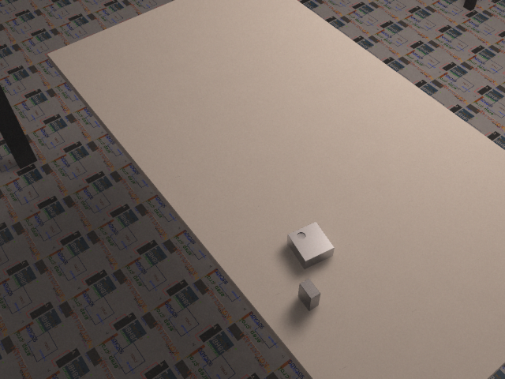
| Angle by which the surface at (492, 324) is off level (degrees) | 0° |
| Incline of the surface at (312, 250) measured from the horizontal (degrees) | 0° |
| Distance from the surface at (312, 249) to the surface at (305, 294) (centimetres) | 11.5 cm |
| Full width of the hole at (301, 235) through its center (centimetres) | 1.9 cm |
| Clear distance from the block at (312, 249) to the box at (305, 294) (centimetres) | 5.2 cm |
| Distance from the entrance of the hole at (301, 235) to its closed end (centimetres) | 0.4 cm |
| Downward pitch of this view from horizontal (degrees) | 52° |
